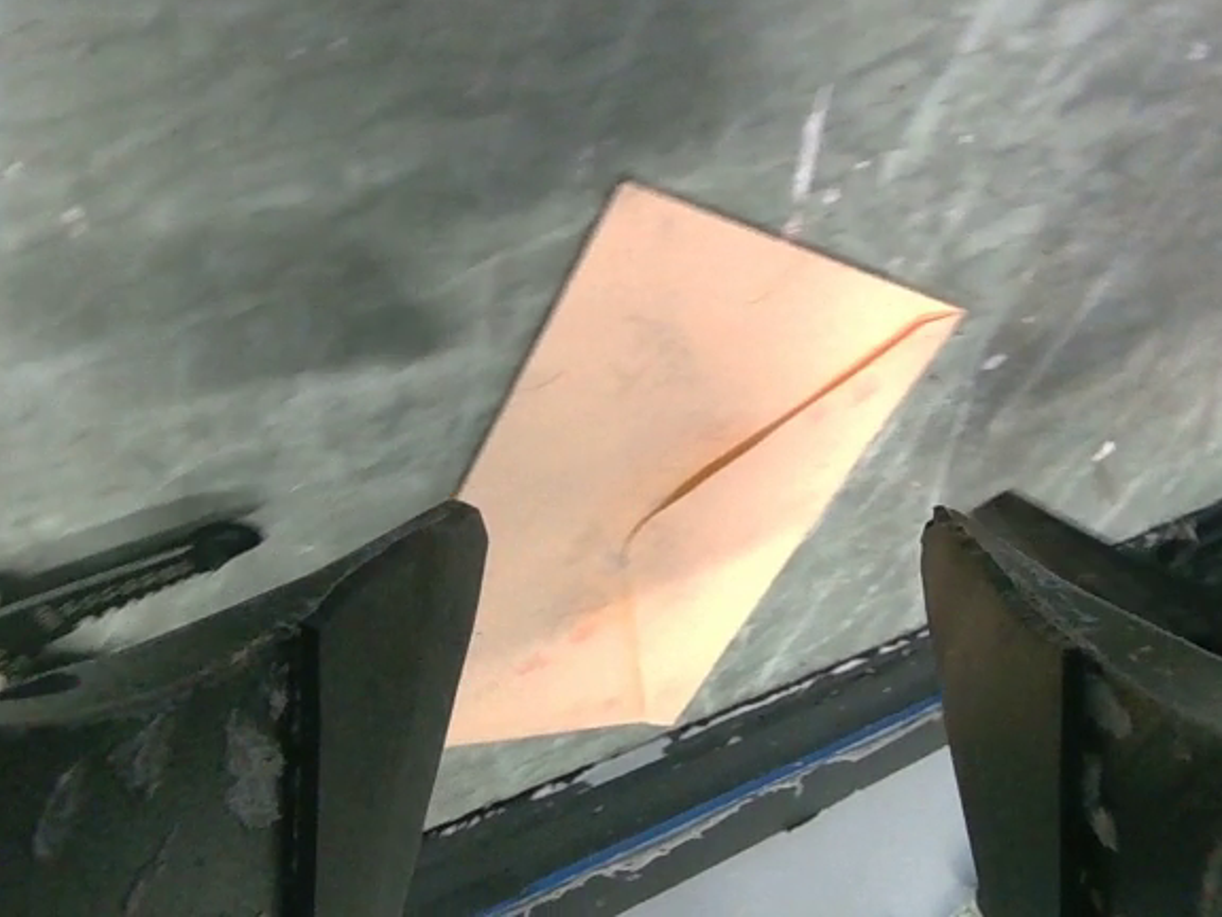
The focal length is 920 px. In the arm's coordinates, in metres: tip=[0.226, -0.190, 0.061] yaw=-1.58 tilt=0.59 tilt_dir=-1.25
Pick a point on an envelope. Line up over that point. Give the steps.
Envelope: pixel (728, 359)
Where the gripper would land: (564, 350)
Offset right in the image ~ 0.037 m
Offset up in the image ~ -0.017 m
Image right, in the arm's axes = (cos(yaw), sin(yaw)) = (cos(-1.58), sin(-1.58)) = (-0.009, -1.000)
Image up, in the arm's axes = (-sin(yaw), cos(yaw)) = (1.000, -0.009)
Move = offset right * image right + offset up * image up = 0.037 * (-0.009, -1.000) + (-0.017) * (1.000, -0.009) = (-0.017, -0.037) m
Goal = tip + move = (0.226, -0.190) + (-0.017, -0.037) = (0.209, -0.227) m
Distance to move = sqrt((-0.017)**2 + (-0.037)**2) = 0.041 m
Lined up to begin with (within 0.02 m)? 0.041 >= 0.02, so no
